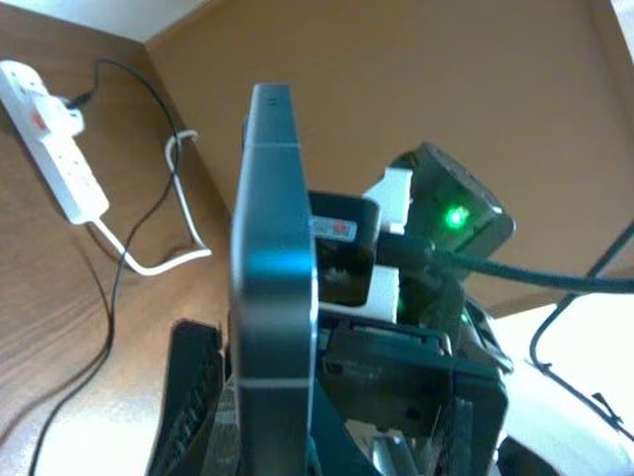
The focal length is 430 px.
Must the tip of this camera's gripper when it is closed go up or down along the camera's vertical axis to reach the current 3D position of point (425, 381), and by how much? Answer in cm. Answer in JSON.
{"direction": "down", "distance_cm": 2.5}

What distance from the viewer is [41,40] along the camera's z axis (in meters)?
0.581

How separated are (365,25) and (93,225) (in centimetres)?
61.4

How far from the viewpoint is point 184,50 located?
0.893 meters

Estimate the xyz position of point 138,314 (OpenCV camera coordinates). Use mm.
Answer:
(-243, 103, 561)

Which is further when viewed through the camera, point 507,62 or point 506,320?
point 506,320

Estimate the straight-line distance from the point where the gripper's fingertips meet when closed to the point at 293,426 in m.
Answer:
0.034

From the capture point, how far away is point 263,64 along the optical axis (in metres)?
0.872

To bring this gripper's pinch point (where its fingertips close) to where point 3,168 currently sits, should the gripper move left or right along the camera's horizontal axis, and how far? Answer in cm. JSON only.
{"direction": "left", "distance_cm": 33.7}

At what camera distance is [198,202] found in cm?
85.0

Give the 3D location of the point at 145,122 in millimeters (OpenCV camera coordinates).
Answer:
(-321, -217, 776)

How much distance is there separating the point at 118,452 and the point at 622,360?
10.134ft

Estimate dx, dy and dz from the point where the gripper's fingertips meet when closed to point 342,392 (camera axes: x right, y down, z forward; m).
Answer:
(0.021, 0.034, 0.095)

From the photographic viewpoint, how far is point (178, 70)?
0.905 metres

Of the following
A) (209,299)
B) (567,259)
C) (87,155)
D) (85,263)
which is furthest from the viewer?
(567,259)

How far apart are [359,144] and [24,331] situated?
675 millimetres

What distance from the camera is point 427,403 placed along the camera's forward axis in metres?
0.189

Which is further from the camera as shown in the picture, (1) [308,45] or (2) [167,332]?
(1) [308,45]

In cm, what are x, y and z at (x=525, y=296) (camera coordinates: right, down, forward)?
(41.9, 12.0, 90.9)

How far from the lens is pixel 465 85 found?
2.703 ft

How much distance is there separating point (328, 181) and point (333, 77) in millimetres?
207

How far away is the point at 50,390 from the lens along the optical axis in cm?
39.9

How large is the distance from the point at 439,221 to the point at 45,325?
40.5cm

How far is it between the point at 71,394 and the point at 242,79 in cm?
68.7

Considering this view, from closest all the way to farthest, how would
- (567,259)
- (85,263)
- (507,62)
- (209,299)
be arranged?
(85,263)
(209,299)
(507,62)
(567,259)

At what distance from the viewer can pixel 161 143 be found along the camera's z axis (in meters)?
0.800
